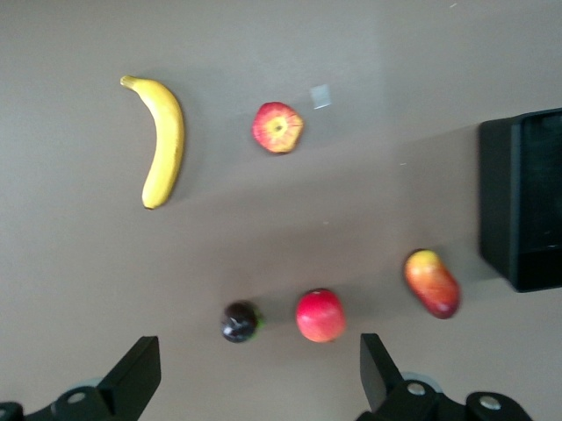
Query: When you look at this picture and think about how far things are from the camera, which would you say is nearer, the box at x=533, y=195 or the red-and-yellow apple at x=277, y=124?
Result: The red-and-yellow apple
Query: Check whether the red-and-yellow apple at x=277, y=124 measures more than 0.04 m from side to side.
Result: Yes
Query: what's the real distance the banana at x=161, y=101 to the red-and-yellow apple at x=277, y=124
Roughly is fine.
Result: 0.17 m
